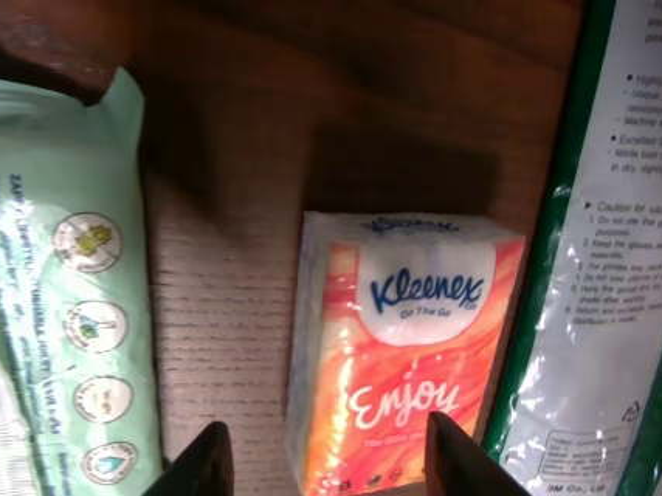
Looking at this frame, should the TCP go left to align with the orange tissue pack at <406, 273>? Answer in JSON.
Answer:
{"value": false}
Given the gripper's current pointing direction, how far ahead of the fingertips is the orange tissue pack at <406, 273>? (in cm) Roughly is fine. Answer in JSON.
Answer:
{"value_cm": 3}
